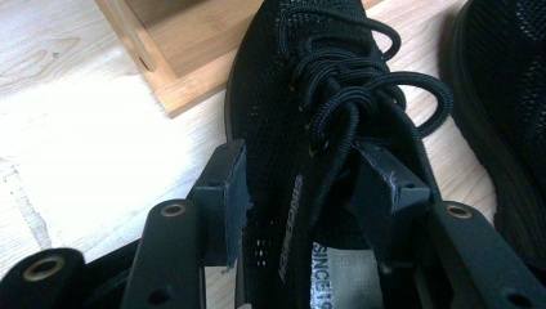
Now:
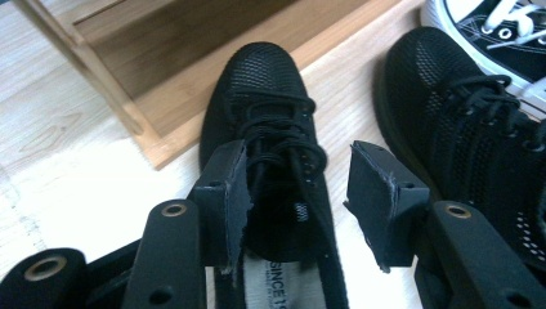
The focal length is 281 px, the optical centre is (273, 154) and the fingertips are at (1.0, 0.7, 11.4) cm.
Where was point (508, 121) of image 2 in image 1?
out of view
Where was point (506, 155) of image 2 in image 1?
out of view
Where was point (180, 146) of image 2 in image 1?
[203, 90]
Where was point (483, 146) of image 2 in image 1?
out of view
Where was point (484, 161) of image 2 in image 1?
out of view
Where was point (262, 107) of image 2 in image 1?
[325, 40]
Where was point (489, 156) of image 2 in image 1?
out of view
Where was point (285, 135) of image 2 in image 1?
[364, 77]
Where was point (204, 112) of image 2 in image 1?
[235, 51]
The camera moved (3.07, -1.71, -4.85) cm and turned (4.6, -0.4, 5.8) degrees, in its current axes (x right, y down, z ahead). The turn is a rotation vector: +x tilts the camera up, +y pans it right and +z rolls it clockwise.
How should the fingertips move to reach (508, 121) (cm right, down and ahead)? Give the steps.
In image 1: out of view, so can't triangulate
Depth by eye: about 17.3 cm
Right of the camera: about 14.7 cm
Down from the camera: about -2.1 cm
Offset = (right, down, depth) - fingertips = (14.7, -2.1, 17.3) - (1.0, 0.7, 11.4) = (13.7, -2.8, 5.9) cm
Between the fingers? no
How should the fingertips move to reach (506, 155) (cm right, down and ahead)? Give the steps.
In image 1: out of view, so can't triangulate
Depth by eye: about 16.8 cm
Right of the camera: about 14.2 cm
Down from the camera: about 0.0 cm
Offset = (right, down, depth) - fingertips = (14.2, 0.0, 16.8) - (1.0, 0.7, 11.4) = (13.2, -0.7, 5.4) cm
Between the fingers? no
